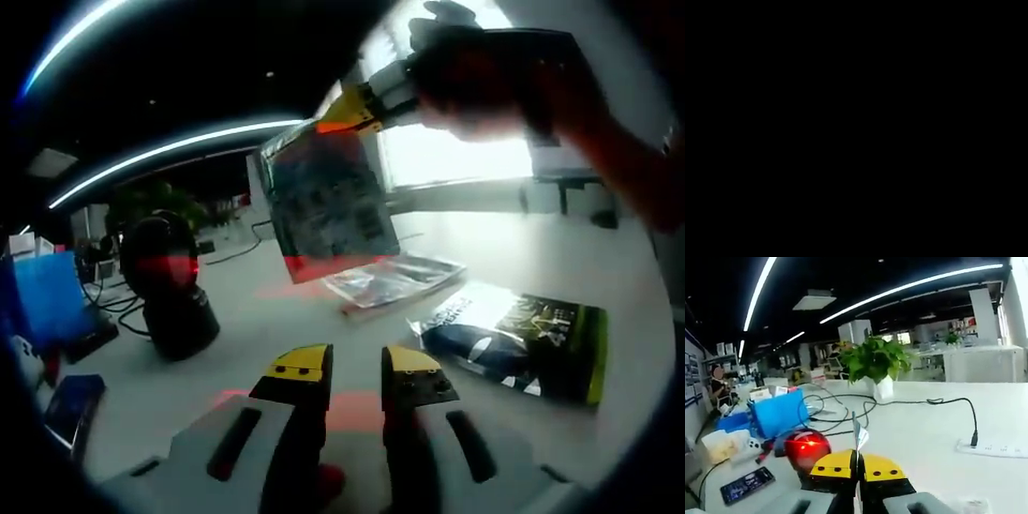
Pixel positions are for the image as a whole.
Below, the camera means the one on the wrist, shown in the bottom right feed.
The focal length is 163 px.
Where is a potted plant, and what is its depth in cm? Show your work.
Pixel: (875, 365)
Edge pixels: (851, 347), (896, 377)
Span in pixels = sqrt((896 - 851)^2 + (377 - 347)^2) = 54 px
True span: about 25.5 cm
Distance from the camera = focal length * true span / span in pixels = 163 * 25.5 / 54 = 77.0 cm
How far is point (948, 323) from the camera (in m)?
4.624
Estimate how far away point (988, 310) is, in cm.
356.9
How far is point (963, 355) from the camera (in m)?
0.867
